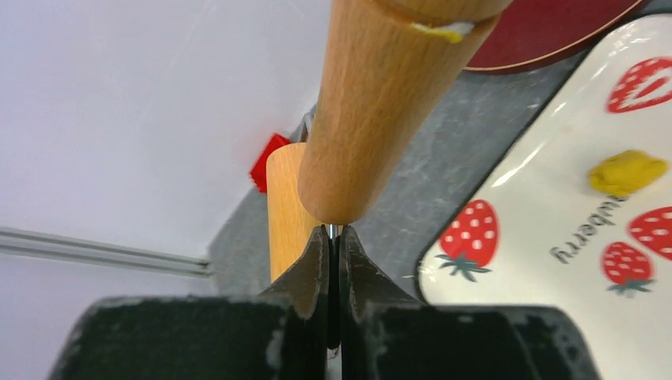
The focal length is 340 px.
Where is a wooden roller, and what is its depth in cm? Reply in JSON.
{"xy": [395, 62], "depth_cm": 5.9}
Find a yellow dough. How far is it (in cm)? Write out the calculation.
Location: (626, 173)
Edges: (620, 154), (637, 190)
Size in pixels = √((637 - 620)² + (190 - 154)²) = 40 px
Actual size ≈ 3.2 cm
Depth = focal length × actual size / size in pixels = 340 × 3.2 / 40 = 27.2 cm
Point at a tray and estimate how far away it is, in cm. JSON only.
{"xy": [547, 243], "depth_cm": 31.9}
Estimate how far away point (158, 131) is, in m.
0.562
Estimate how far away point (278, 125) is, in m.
0.651
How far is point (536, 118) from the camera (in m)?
0.359
